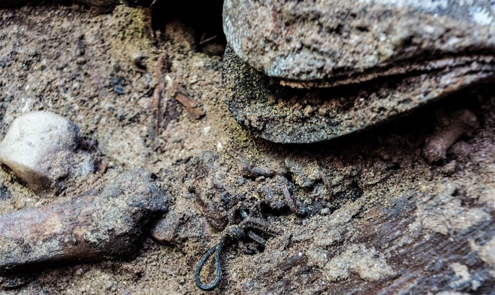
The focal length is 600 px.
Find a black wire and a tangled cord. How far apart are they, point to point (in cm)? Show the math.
Black wire: pixel (217, 264), depth ≈ 48.2 cm
Tangled cord: pixel (228, 237), depth ≈ 49.2 cm
Difference in the image plane ≈ 2.2 cm
Depth difference = 49.2 - 48.2 = 1.0 cm
Straight-line distance = √(difference in the image plane² + depth difference²) = √(2.2² + 1.0²) = 2.4 cm
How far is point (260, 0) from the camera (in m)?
0.429
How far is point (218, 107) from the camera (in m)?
0.557
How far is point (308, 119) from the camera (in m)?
0.458
